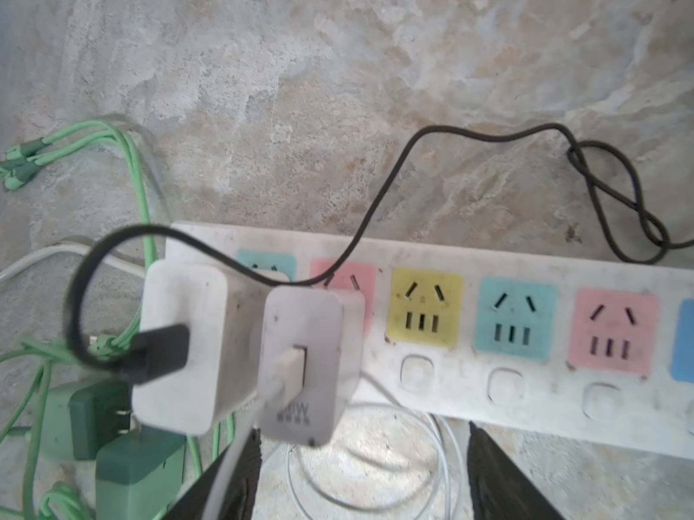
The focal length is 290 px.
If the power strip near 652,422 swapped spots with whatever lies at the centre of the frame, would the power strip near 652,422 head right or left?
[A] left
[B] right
A
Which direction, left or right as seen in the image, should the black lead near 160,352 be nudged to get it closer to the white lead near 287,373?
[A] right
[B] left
A
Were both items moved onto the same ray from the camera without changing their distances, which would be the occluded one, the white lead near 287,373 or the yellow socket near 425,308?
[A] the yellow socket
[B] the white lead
A
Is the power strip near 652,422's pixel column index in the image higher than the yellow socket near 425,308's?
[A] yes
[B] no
A
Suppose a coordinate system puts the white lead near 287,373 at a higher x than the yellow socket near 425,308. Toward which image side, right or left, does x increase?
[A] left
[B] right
A
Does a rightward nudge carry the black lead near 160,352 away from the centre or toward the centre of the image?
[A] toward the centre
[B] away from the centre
A
